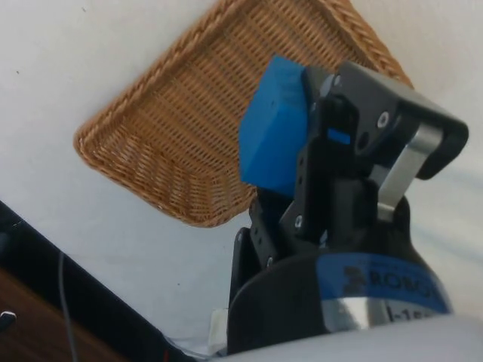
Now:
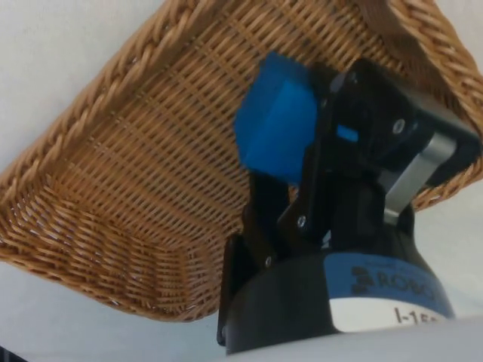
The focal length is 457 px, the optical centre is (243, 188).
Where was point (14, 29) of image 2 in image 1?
[113, 18]
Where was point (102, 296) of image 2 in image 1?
[153, 201]
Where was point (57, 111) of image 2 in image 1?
[133, 73]
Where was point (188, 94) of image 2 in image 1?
[218, 64]
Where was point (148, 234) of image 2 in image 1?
[185, 164]
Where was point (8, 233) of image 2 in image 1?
[98, 151]
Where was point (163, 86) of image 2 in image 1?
[203, 58]
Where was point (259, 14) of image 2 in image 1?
[264, 15]
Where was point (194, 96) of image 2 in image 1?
[222, 66]
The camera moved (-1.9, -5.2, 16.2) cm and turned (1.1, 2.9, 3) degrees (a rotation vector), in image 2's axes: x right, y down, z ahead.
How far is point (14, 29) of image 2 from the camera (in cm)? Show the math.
Same point in image 1: (113, 18)
Lens distortion: small
Without the rotation = (113, 18) rotated by (-1.1, -2.9, -3) degrees = (80, 33)
Disparity in x = 80 − 14 = 66 px
Pixels from centre = 80 − 243 = -163 px
Depth = (focal length × move right − pixels from centre × move ahead) / disparity = (457 × (-1.9) − (-163) × 16.2) / 66 = (-868.3 − (-2640.6)) / 66 = 1772.3 / 66 = 26.9 cm
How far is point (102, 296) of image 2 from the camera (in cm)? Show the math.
Same point in image 1: (153, 201)
Lens distortion: small
Without the rotation = (153, 201) rotated by (-1.1, -2.9, -3) degrees = (130, 215)
Disparity in y = 215 − 296 = -81 px
Pixels from centre = 215 − 188 = 27 px
Depth = (focal length × move down − pixels from centre × move ahead) / disparity = (457 × (-5.2) − 27 × 16.2) / (-81) = (-2376.4 − 437.4) / (-81) = -2813.8 / (-81) = 34.7 cm
